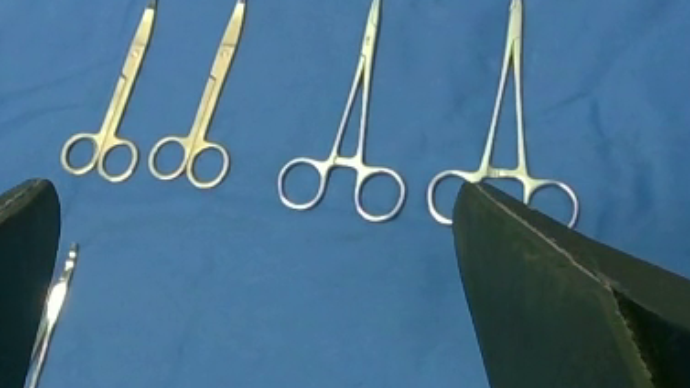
- Lateral offset direction of the instrument at pixel (x=355, y=161) relative to the TCP: left or right?
- Right
- Am I, at my fingertips, closer than 190 millimetres to the blue cloth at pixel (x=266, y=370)? Write 1 for yes and 0 for no.
- 0
